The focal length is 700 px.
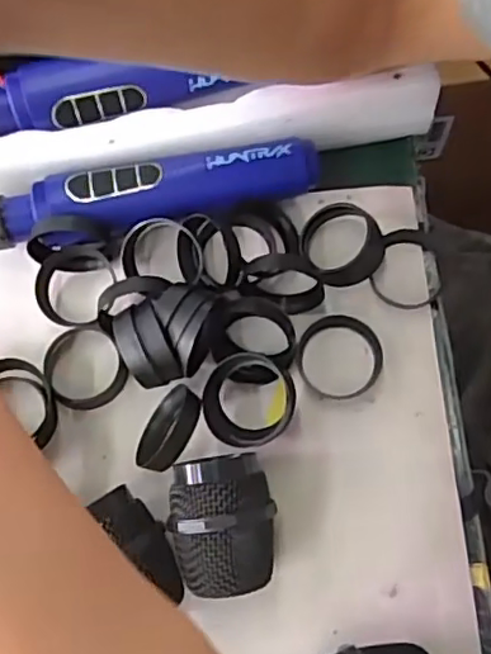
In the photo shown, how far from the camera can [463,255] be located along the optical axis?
1.887 feet

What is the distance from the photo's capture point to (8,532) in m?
0.141

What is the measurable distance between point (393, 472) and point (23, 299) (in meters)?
0.218

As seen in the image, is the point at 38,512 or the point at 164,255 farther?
the point at 164,255

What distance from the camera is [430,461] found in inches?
13.93

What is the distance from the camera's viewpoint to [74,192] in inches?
14.52

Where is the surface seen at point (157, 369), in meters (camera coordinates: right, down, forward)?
(-0.043, 0.021, 0.348)

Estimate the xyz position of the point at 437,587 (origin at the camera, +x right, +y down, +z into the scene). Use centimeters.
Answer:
(9.0, 12.2, 33.2)

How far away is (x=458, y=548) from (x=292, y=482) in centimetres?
8.5

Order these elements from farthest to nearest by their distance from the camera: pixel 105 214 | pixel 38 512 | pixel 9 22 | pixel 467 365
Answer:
pixel 467 365 > pixel 105 214 > pixel 9 22 > pixel 38 512

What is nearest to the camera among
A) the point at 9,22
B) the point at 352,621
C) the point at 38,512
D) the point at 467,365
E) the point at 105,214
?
the point at 38,512

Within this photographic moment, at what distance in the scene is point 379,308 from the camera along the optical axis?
1.235ft

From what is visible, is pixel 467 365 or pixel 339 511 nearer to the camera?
pixel 339 511

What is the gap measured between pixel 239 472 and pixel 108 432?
0.085m

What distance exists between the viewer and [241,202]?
381 mm

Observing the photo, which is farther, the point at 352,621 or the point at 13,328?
the point at 13,328

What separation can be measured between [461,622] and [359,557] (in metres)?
0.053

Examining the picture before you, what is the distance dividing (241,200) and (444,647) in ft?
0.790

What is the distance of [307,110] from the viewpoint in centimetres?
37.3

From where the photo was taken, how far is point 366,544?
34.1 centimetres

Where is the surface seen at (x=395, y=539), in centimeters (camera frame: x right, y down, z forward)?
(7.2, 10.3, 34.1)

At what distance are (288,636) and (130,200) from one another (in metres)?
0.229

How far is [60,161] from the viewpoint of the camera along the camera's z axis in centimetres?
37.3
